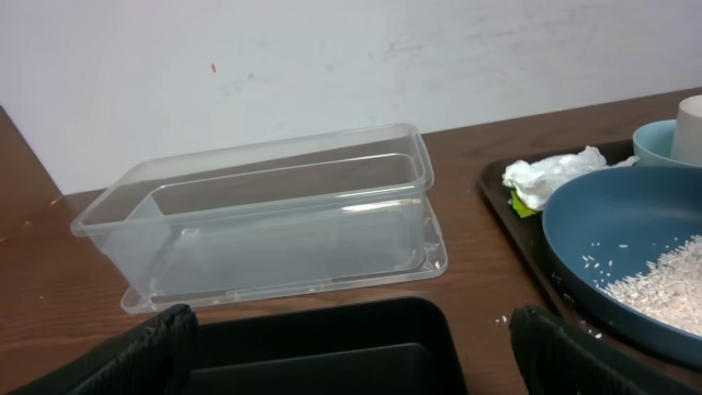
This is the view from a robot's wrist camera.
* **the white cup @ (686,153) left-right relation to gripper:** right
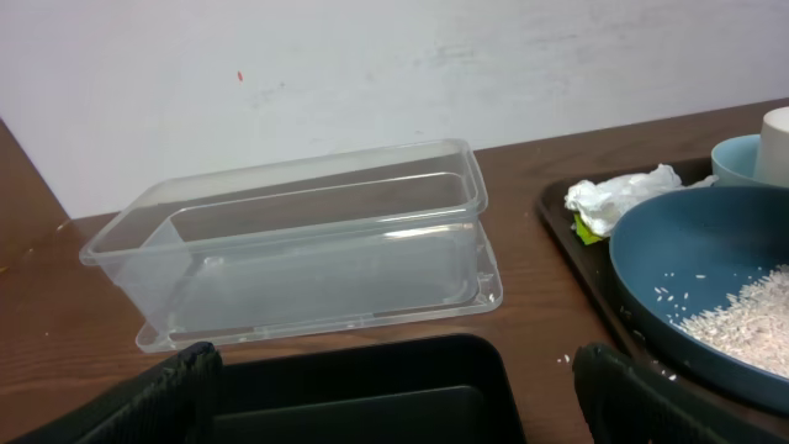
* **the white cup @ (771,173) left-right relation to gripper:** right
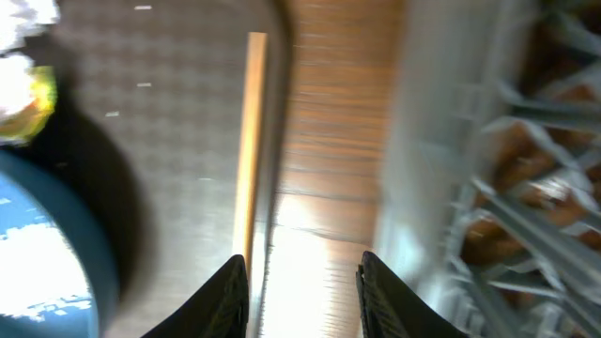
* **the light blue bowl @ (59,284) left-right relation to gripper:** left
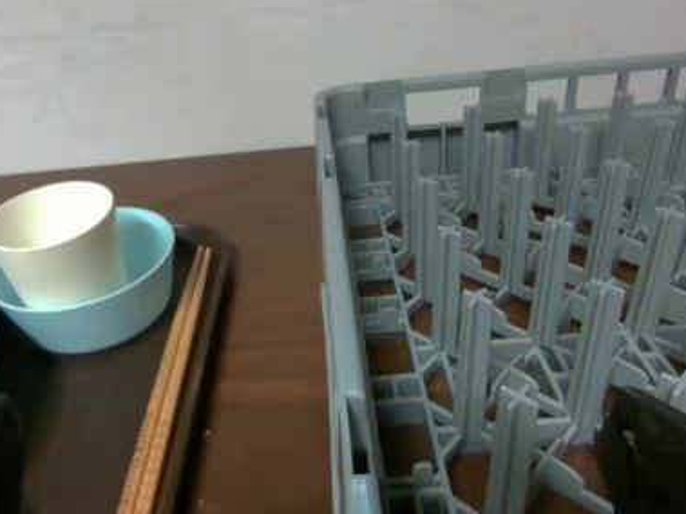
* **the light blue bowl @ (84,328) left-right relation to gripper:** left
